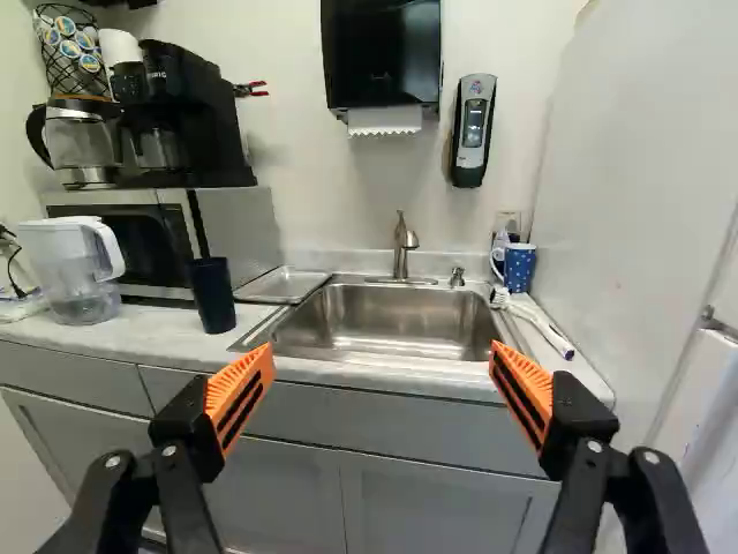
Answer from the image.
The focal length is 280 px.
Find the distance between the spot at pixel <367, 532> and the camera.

I'd say 67.0 cm.

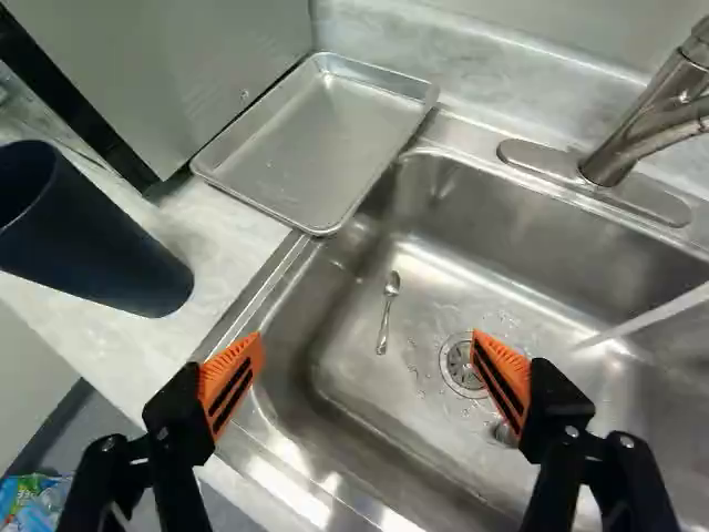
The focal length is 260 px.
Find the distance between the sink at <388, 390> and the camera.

I'd say 46.0 cm.

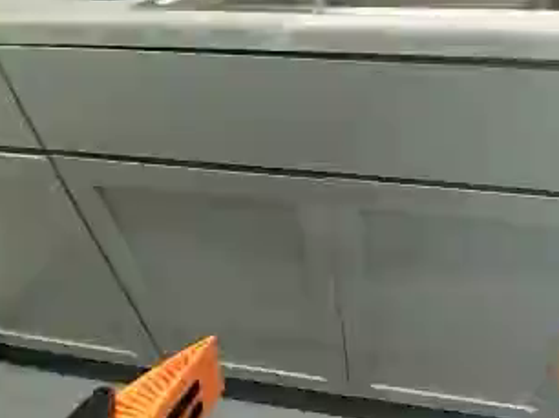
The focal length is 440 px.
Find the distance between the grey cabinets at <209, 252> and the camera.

I'd say 81.3 cm.

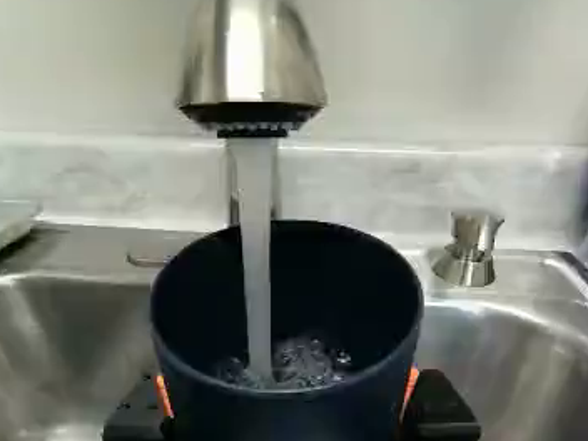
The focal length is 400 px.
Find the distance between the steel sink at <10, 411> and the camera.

I'd say 36.7 cm.

